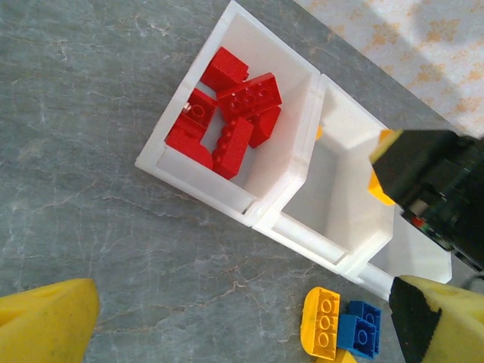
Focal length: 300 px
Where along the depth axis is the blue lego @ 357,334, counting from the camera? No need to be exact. Approximately 30 cm
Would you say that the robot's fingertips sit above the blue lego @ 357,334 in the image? Yes
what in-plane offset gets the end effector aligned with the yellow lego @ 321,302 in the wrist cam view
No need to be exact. 8 cm right, then 17 cm down
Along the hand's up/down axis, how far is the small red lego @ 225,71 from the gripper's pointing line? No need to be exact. 4 cm up
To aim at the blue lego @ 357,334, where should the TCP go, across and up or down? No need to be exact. 12 cm right, then 19 cm down
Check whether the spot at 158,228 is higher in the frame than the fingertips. Yes
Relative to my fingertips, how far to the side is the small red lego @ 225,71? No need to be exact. 2 cm left
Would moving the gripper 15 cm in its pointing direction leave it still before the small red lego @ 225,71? Yes
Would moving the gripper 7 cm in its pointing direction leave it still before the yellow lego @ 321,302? Yes
